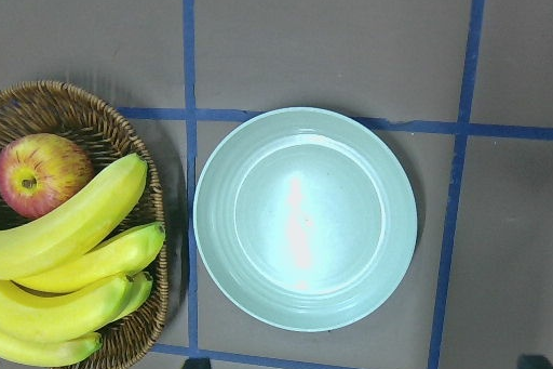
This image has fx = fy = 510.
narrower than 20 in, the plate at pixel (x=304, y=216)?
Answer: yes
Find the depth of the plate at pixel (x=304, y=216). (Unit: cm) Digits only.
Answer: 45.2
